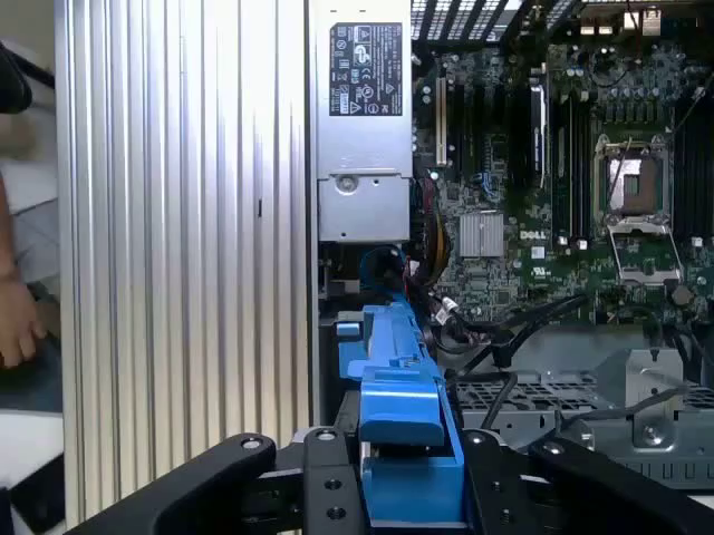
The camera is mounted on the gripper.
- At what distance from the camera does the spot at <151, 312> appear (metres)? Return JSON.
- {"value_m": 0.473}
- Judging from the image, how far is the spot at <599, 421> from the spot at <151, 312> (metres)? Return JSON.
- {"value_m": 0.447}
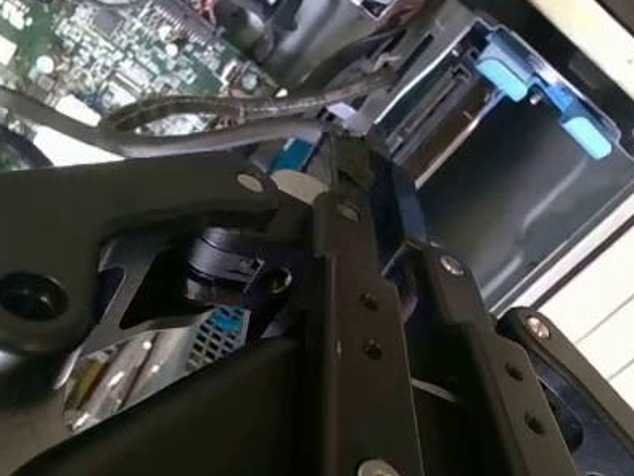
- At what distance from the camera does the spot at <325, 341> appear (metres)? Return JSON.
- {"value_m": 0.081}
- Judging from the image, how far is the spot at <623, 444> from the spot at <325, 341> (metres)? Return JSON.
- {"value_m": 0.051}
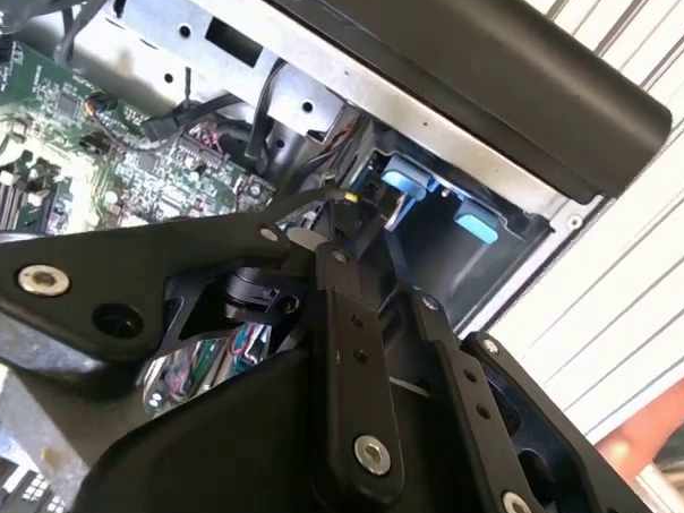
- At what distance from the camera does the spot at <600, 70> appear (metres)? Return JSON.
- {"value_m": 0.133}
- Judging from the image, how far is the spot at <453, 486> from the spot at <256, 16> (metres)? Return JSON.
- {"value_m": 0.126}
